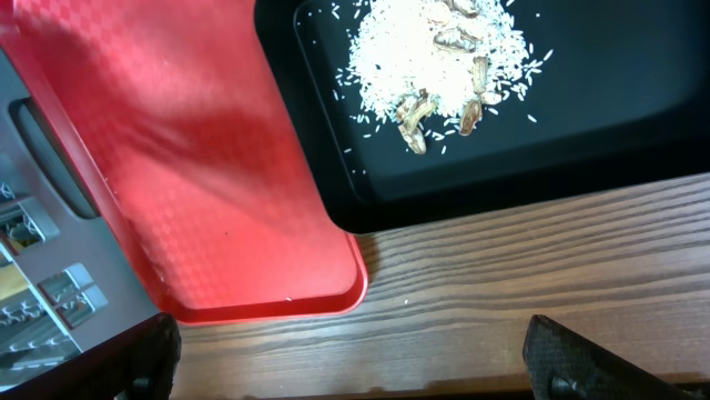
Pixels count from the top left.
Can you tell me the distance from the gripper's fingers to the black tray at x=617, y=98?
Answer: 23.5 centimetres.
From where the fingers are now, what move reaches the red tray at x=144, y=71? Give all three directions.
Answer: 19.6 centimetres to the left; 4.1 centimetres up; 28.1 centimetres forward.
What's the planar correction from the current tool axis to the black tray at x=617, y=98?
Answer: 16.7 centimetres to the right; 3.6 centimetres up.
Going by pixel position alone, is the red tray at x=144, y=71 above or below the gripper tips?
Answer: Above.
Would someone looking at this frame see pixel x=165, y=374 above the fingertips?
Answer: No.
